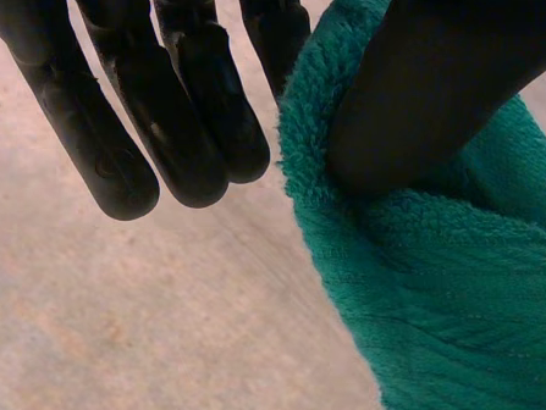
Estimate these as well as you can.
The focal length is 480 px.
What's the distance from my viewpoint to the surface at (71, 172)?
1: 1433 millimetres
2: 745 millimetres
2
Depth reading at the surface at (255, 397)?
1: 745 millimetres
2: 1161 millimetres
1
Estimate how far from the lens the surface at (271, 249) is.
1: 792 millimetres
2: 1365 millimetres
3: 459 millimetres
1
How far off is the surface at (77, 278) from whoever took this picture?
1: 3392 millimetres
2: 1206 millimetres
3: 719 millimetres
4: 2023 millimetres
3
Now find how far the surface at (165, 371) is from the surface at (271, 249).
1: 253 millimetres
2: 490 millimetres
1
